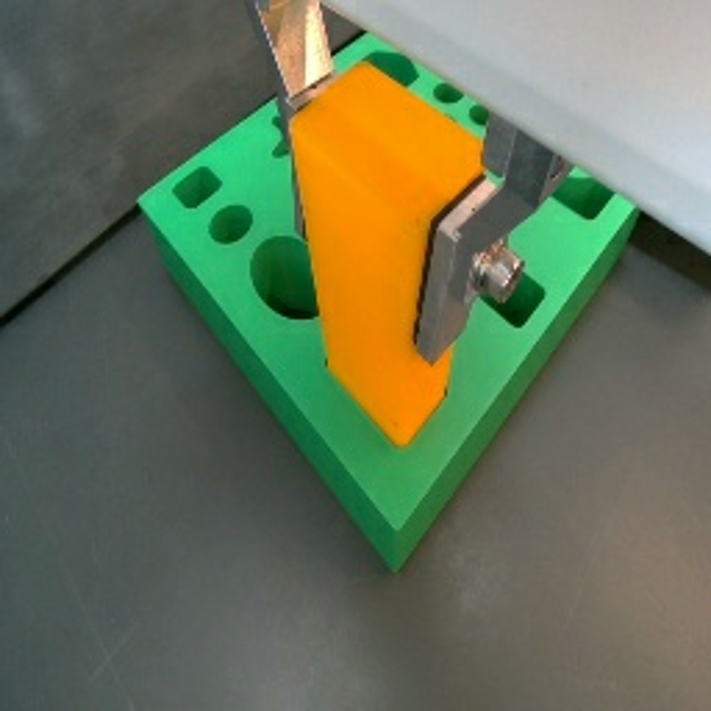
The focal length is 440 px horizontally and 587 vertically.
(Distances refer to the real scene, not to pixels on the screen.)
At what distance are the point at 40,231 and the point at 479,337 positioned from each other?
12.06 inches

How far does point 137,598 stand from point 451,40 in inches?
9.00

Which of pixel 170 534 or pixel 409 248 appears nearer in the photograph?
pixel 409 248

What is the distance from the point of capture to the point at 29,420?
0.267 m

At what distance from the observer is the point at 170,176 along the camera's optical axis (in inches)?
11.40

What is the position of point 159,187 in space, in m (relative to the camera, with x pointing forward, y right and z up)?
(0.283, -0.123, 0.084)

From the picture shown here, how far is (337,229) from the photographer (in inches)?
5.32

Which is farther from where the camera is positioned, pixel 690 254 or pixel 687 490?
pixel 690 254

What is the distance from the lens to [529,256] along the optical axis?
23.5 centimetres

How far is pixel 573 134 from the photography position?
0.220ft

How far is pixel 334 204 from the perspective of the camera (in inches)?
5.08

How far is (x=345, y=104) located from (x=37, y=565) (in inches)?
9.24

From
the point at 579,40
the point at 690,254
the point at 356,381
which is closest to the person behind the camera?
the point at 579,40

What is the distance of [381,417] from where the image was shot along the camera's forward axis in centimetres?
18.8

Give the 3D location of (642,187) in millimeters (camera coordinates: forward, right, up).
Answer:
(64, 44, 19)

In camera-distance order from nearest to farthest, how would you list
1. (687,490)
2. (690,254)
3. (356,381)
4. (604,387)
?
(356,381) < (687,490) < (604,387) < (690,254)

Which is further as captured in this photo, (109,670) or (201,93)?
(201,93)

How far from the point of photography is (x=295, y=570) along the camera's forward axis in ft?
0.712

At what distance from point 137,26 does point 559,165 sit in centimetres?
36.3

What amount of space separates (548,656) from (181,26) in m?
0.414

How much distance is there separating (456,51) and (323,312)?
4.26 inches

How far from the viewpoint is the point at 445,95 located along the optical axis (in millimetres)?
323

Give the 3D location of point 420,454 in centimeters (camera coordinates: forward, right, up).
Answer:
(18.9, 3.2, -3.1)
